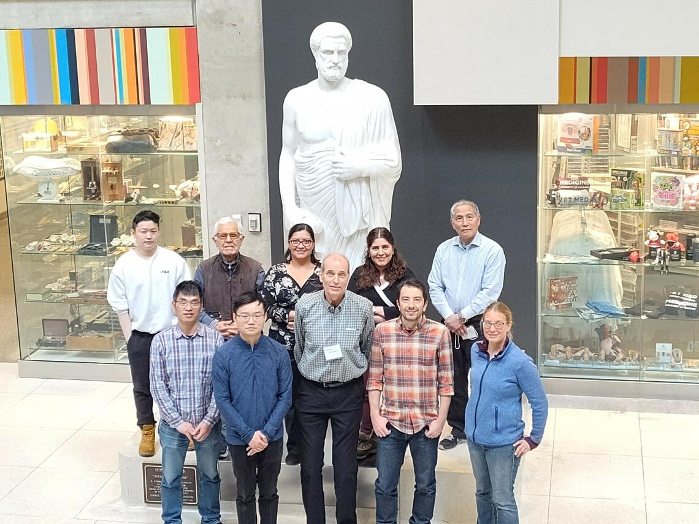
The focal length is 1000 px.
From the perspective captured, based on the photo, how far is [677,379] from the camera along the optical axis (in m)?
7.50

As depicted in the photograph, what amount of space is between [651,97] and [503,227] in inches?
53.8

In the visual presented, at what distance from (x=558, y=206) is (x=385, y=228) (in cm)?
248

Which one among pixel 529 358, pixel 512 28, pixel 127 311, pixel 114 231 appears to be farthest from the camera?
pixel 114 231

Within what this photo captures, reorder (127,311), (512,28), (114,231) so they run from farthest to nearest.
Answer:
(114,231), (512,28), (127,311)

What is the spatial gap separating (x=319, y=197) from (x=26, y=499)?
99.8 inches

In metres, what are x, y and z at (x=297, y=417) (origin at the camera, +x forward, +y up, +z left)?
(5.10, -0.79, 0.27)

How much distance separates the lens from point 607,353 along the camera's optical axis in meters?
7.62

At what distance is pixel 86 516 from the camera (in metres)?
5.80

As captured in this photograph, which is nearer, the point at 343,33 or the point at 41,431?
the point at 343,33

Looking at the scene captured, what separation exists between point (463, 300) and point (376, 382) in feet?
2.62

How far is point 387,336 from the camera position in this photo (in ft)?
16.1

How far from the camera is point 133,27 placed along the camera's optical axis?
24.5 ft

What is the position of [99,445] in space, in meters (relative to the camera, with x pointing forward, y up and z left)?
(6.77, -1.24, 1.69)

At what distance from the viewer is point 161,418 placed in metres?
5.16

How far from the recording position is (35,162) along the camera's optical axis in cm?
803

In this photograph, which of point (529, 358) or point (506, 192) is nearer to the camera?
point (529, 358)

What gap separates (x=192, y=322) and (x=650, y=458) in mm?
3173

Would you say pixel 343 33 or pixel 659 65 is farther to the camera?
pixel 659 65

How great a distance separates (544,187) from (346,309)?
2.92 m

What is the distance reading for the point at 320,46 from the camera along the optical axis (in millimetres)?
5500

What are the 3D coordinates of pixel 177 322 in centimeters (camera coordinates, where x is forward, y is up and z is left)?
(535, -32, 92)

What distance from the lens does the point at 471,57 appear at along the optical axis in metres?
6.77
